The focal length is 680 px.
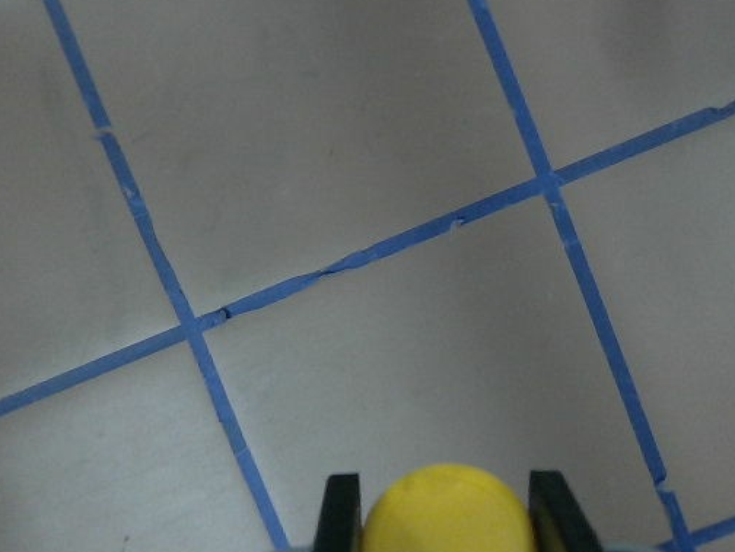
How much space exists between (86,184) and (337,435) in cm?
22.2

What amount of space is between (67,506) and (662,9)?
0.483m

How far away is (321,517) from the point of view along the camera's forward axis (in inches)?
5.39

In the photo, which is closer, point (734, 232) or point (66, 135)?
point (734, 232)

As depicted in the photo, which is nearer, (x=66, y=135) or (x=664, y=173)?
(x=664, y=173)

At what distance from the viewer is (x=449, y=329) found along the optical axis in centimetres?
41.8

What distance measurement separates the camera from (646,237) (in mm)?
403

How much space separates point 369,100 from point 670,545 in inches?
13.13

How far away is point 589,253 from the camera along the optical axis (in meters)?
0.407

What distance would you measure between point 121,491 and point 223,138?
23.7 centimetres

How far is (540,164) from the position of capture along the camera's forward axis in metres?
0.404

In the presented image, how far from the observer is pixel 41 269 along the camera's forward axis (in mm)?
437

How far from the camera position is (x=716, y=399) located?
408 millimetres

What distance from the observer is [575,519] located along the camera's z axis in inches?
5.18

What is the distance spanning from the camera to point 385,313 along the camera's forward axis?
42.1 centimetres

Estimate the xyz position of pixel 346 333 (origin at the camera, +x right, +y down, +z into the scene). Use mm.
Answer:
(-13, 36, 424)

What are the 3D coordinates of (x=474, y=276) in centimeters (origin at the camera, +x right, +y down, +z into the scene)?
(6.6, 0.0, 41.4)

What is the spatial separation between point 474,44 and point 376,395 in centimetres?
22.2

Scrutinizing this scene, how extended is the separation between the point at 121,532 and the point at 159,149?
0.814ft

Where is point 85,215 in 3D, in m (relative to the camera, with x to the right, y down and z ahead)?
(-0.176, -0.038, 0.432)
